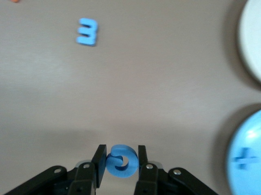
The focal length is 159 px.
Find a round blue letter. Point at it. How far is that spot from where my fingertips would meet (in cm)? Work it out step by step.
Where the fingertips would meet: at (121, 158), depth ≈ 16.4 cm
Round blue letter: at (121, 162), depth ≈ 14.9 cm
Ahead = object depth - fingertip depth = 14.9 - 16.4 = -1.5 cm
Right of the fingertips ≈ 0.0 cm
Down from the fingertips ≈ -0.2 cm
Total distance = √(ahead² + right² + down²) = √((-1.5)² + 0.0² + (-0.2)²) = 1.5 cm
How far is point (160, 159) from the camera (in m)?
0.241
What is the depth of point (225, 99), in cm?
25.4
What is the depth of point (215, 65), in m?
0.252
